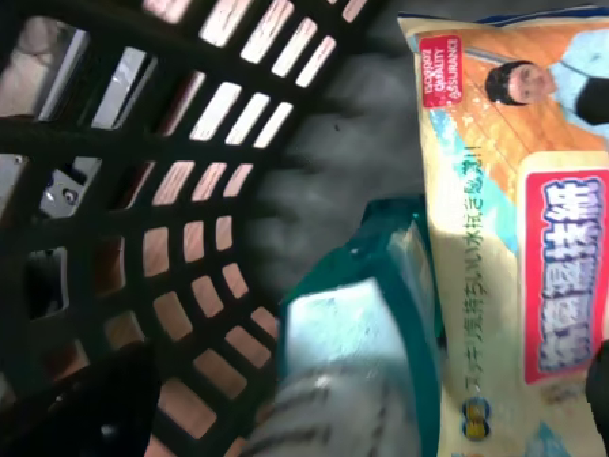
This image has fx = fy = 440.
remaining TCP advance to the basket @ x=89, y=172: 0.052 metres
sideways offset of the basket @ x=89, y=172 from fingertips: 0.082 metres left
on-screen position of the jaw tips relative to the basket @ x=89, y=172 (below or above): below
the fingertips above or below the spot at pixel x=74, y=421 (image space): above
